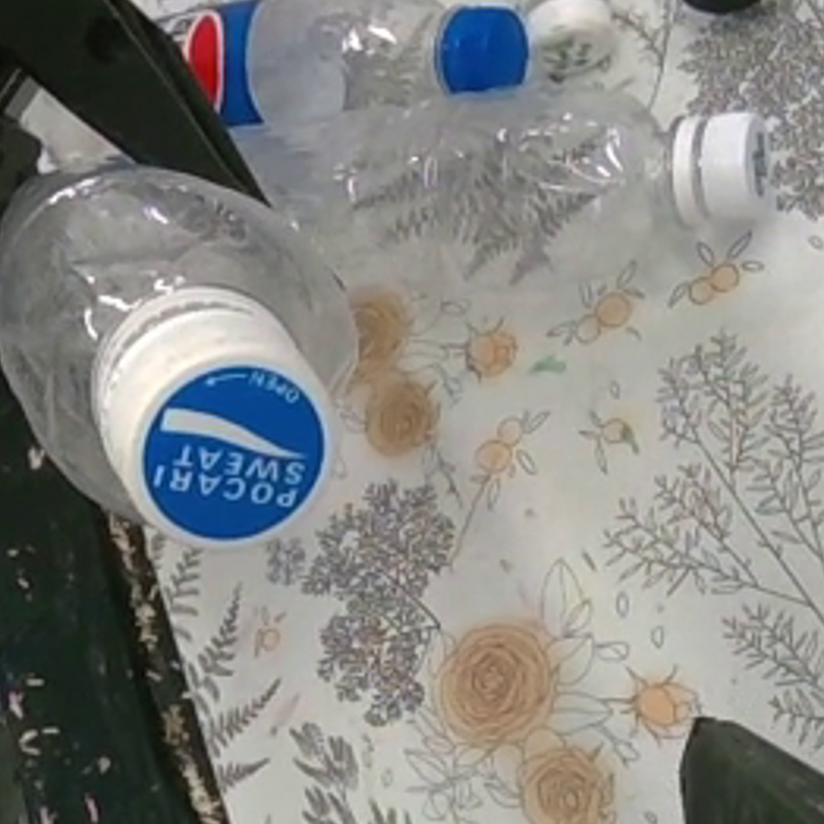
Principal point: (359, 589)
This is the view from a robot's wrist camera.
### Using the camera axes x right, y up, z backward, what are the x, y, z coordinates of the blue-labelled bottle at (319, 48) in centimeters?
-1.4, 19.2, -43.7

